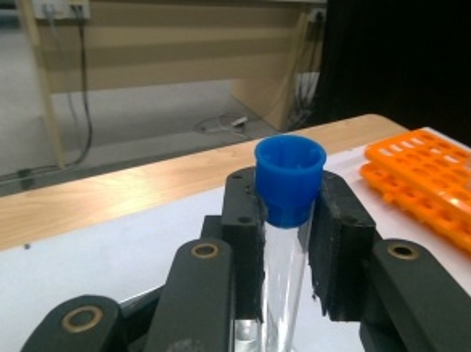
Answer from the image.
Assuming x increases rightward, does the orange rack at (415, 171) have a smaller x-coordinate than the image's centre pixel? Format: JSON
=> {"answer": "no"}
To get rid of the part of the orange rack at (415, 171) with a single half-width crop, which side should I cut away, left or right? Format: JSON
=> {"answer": "right"}
